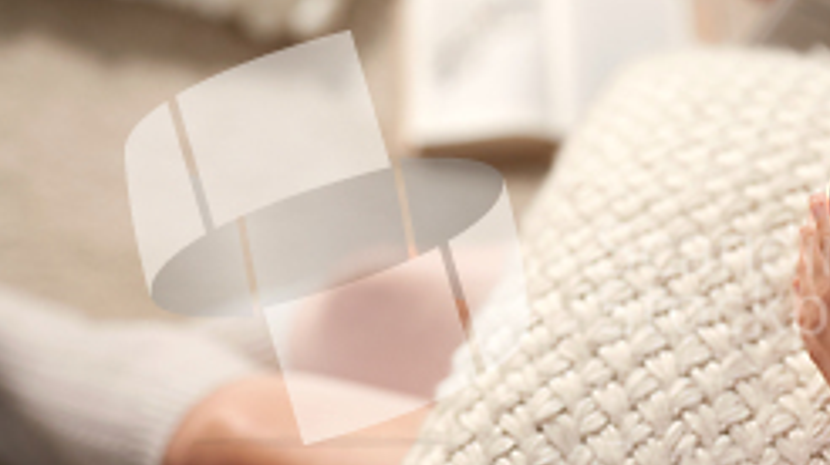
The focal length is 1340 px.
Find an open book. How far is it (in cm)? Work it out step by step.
Position in the image: (524, 52)
Edges: (406, 89), (689, 1)
Apparent span = sqrt((689 - 406)**2 + (89 - 1)**2) = 296 px
Real span ~ 27.3 cm
Depth = focal length * real span / apparent span = 1340 * 27.3 / 296 = 123.6 cm
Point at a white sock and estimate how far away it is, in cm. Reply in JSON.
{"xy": [28, 372], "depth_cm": 96.6}
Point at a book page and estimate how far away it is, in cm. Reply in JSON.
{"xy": [477, 58], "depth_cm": 122.1}
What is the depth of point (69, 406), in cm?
92.5
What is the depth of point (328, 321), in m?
0.648
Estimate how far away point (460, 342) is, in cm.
67.5
